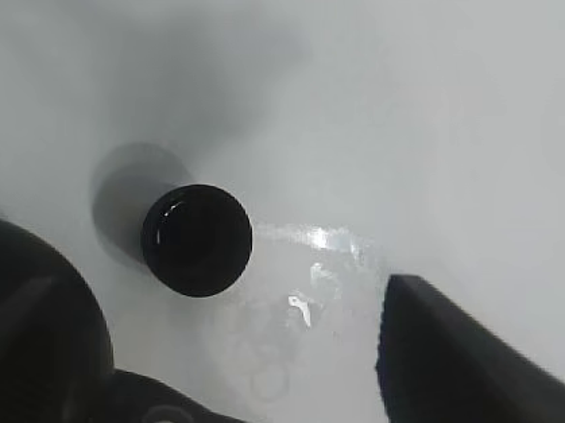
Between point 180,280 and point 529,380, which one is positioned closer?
point 529,380

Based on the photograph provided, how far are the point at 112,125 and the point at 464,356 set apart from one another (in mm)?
247

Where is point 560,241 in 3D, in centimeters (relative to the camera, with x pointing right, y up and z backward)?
(17.0, -1.7, -43.5)

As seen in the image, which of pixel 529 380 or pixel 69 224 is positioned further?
pixel 69 224

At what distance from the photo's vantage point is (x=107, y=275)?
1.012ft

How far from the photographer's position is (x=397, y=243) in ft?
1.252

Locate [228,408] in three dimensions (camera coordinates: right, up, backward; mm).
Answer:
(-27, -96, -335)

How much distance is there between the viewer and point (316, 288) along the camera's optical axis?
35.8 centimetres

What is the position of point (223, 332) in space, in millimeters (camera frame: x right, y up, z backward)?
(-30, -59, -335)

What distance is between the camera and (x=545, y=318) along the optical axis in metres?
0.427

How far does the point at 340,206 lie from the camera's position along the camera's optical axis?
14.40 inches

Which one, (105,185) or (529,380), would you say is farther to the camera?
(105,185)

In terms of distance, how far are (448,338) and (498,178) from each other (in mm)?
336

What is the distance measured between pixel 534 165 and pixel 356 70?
0.135 meters

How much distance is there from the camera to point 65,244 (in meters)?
0.300

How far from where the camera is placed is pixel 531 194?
42.6 cm

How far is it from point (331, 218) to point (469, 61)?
0.136 metres

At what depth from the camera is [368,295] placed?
1.223 ft

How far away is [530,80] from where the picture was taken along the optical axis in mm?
428

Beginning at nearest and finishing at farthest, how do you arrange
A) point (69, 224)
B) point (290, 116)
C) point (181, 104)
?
1. point (69, 224)
2. point (181, 104)
3. point (290, 116)

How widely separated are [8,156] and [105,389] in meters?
0.116

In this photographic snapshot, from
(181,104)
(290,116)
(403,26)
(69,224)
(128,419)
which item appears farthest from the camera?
(403,26)
